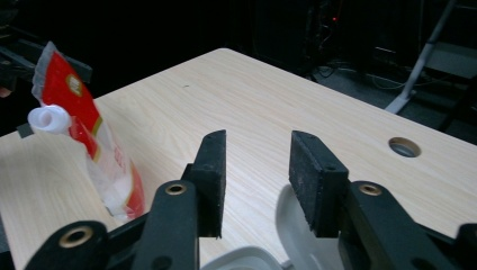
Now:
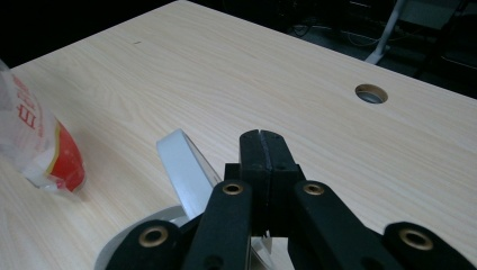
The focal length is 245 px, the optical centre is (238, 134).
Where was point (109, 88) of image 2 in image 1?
[163, 127]
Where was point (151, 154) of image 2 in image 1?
hidden
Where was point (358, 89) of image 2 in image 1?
[391, 141]
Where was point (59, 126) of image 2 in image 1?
[131, 164]
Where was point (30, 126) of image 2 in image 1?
[119, 165]
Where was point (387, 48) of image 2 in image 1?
[413, 93]
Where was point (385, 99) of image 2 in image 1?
[418, 153]
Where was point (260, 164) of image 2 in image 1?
on the gripper
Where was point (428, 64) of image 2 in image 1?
[457, 113]
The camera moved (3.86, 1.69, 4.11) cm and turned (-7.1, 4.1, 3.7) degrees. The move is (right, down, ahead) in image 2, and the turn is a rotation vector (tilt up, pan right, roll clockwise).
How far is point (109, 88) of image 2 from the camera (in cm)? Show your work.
Same point in image 1: (163, 127)
Lens distortion: small
Corrected for the turn = (163, 127) rotated by (7.1, -4.1, -3.7) degrees = (141, 101)
Shift in x = 141 − 109 = 32 px
Pixels from centre = 141 − 238 = -97 px
Depth = (focal length × move right − pixels from centre × move ahead) / shift = (245 × 3.86 − (-97) × 4.11) / 32 = (945.7 − (-398.67)) / 32 = 1344.37 / 32 = 42.0 cm
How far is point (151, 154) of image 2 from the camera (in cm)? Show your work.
Same point in image 1: hidden, so can't triangulate
Estimated depth ≈ 31.8 cm
